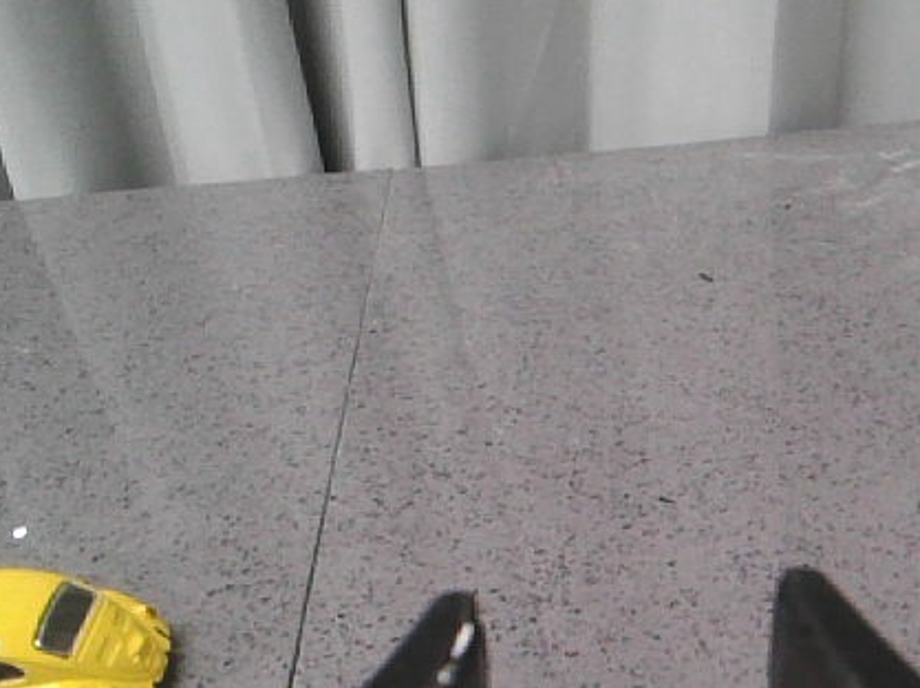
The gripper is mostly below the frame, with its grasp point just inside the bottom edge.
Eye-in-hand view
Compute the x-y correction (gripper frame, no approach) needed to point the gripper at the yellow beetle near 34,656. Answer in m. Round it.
0.16 meters to the left / 0.11 meters down
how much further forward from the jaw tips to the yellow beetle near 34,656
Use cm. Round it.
15 centimeters
